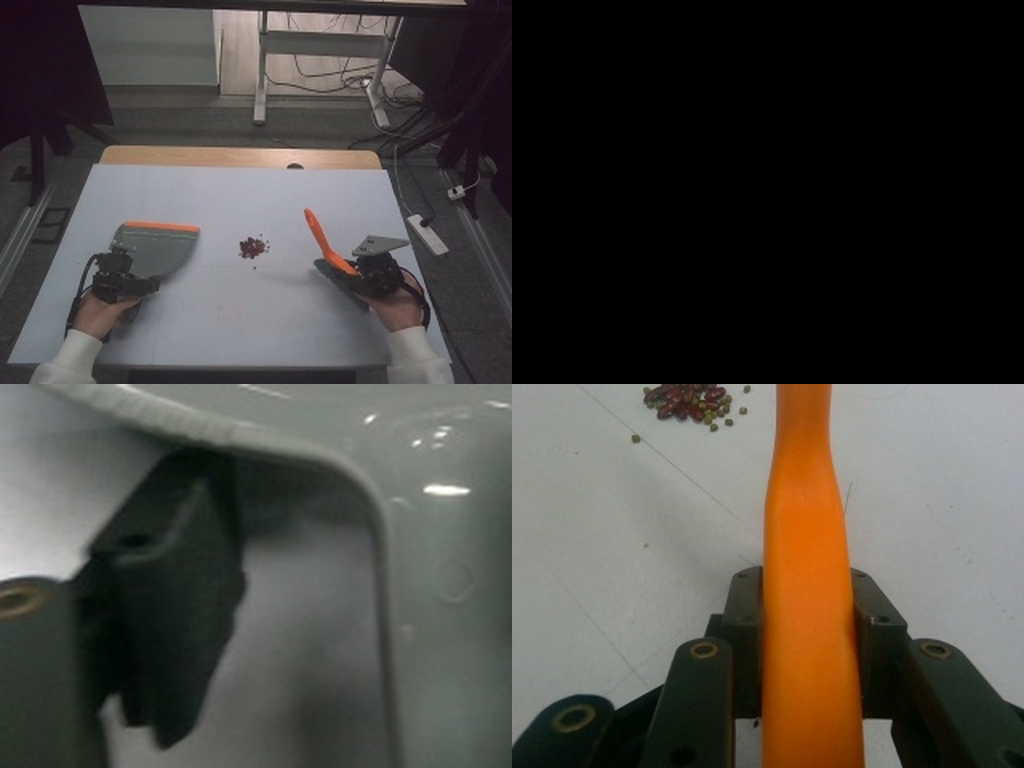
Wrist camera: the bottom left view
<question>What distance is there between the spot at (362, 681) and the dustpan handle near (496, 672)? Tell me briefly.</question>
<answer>About 2.9 cm, straight-line.</answer>
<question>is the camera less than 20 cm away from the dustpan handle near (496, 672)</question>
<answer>Yes.</answer>
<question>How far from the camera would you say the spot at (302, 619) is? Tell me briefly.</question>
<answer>Estimated at 10.7 cm.</answer>
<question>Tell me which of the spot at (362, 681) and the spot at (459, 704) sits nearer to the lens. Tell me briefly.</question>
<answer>The spot at (459, 704) is in front.</answer>
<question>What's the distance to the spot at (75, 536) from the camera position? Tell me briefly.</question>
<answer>Its depth is about 10.7 cm.</answer>
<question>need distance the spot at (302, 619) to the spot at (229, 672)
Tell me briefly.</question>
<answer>Best guess: 1.5 cm.</answer>
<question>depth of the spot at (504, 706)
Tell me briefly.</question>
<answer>I'd estimate 8.0 cm.</answer>
